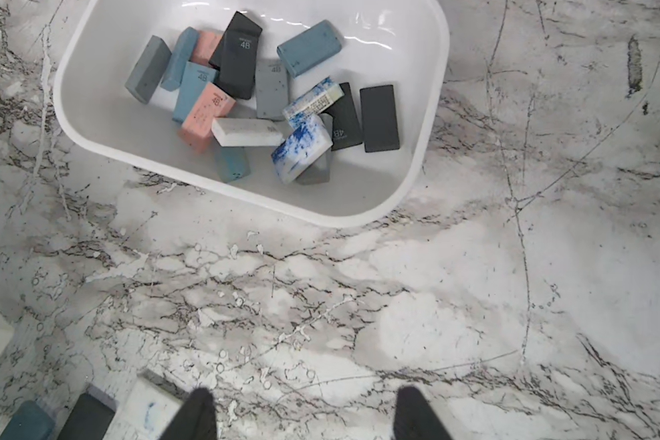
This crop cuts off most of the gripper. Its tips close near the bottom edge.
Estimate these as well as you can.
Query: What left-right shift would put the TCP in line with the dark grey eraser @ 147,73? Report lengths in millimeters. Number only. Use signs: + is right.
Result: -127
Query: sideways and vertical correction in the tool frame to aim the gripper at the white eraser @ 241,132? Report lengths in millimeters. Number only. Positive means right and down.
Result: (-49, 33)
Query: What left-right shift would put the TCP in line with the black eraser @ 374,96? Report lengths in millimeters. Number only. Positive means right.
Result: 47
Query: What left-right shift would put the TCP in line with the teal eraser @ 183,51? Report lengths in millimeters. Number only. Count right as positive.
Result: -99
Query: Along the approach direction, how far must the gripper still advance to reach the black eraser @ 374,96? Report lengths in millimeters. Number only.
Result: 257
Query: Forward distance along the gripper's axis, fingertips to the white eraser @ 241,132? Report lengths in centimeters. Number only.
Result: 22.5
